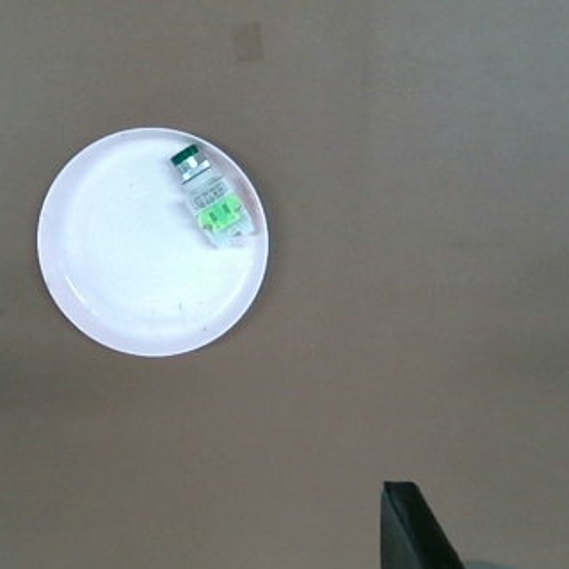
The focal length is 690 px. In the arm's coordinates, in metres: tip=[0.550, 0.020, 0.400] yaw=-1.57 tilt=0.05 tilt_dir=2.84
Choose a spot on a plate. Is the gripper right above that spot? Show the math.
Plate: at (132, 267)
Going straight down, the gripper lands at: (221, 247)
Gap right in the picture ~ -0.074 m
Gap up in the picture ~ -0.016 m
Picture right, in the arm's axes = (cos(yaw), sin(yaw)) = (cos(-1.57), sin(-1.57)) = (0.001, -1.000)
Picture up, in the arm's axes = (-sin(yaw), cos(yaw)) = (1.000, 0.001)
Move = gap right * picture right + gap up * picture up = -0.074 * (0.001, -1.000) + (-0.016) * (1.000, 0.001) = (-0.016, 0.074) m
Target = tip + move = (0.550, 0.020) + (-0.016, 0.074) = (0.534, 0.094) m
Distance to move = sqrt((-0.016)**2 + 0.074**2) = 0.076 m
Lined up (within 0.02 m)? 0.076 >= 0.02, so no
